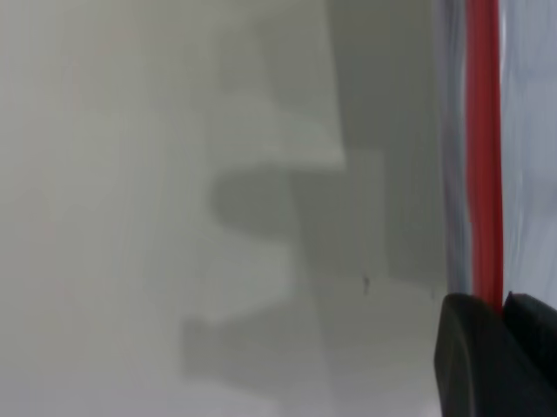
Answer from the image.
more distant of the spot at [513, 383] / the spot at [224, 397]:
The spot at [224, 397].
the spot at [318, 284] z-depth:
24 centimetres.
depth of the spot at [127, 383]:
24 centimetres.
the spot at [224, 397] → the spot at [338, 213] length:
10 centimetres.
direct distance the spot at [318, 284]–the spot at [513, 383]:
15 centimetres.
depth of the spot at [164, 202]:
24 centimetres.
